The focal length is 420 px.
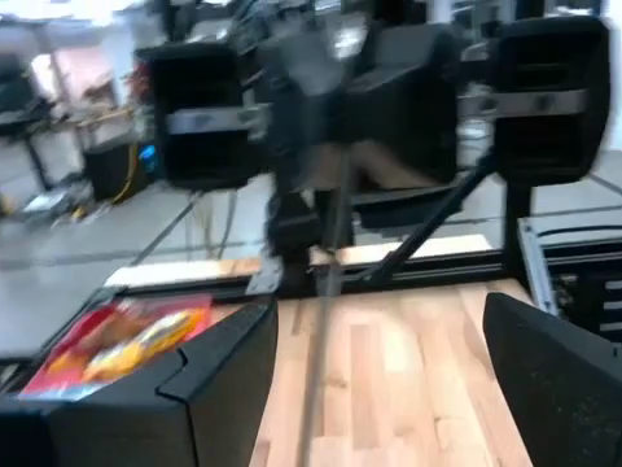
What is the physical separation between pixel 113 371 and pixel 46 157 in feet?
16.16

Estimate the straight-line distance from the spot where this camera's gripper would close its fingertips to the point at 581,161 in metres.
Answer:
0.12

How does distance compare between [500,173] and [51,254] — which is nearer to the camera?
[500,173]

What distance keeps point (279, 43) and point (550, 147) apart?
0.387 ft

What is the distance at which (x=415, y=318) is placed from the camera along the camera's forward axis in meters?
0.61

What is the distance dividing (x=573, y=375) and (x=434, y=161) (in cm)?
10.0

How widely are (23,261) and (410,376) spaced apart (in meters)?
3.89

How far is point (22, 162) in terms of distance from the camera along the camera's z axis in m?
4.56

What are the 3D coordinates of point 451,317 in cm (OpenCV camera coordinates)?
(20.7, 12.3, 60.0)

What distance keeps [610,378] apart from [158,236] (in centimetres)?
381.8

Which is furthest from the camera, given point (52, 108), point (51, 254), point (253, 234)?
point (52, 108)

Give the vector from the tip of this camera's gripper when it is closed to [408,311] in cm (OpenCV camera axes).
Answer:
(13.1, 10.0, 52.2)

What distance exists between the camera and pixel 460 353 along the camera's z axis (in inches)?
20.77

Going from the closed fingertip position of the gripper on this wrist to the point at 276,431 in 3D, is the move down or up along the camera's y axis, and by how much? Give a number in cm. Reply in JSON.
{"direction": "down", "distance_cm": 19.8}

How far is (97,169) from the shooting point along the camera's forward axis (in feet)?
14.92

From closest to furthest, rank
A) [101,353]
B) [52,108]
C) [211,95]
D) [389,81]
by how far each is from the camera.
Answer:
1. [389,81]
2. [211,95]
3. [101,353]
4. [52,108]

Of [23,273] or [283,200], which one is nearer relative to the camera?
[283,200]

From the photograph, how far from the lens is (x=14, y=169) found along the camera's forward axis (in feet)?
14.84

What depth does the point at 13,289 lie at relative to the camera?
3.08 metres

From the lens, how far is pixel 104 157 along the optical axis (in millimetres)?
4573

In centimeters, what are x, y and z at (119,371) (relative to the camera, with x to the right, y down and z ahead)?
(-22.1, 16.0, 50.2)

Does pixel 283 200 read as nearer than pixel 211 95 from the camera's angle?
No

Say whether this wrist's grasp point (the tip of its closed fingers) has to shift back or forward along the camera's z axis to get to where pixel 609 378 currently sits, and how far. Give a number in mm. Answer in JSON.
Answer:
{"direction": "back", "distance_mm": 48}

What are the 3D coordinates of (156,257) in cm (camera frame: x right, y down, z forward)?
(-114.9, 18.0, 323.4)

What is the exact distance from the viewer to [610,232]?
28.04 inches

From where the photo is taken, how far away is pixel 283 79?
6.10 inches

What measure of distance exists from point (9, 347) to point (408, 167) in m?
2.90
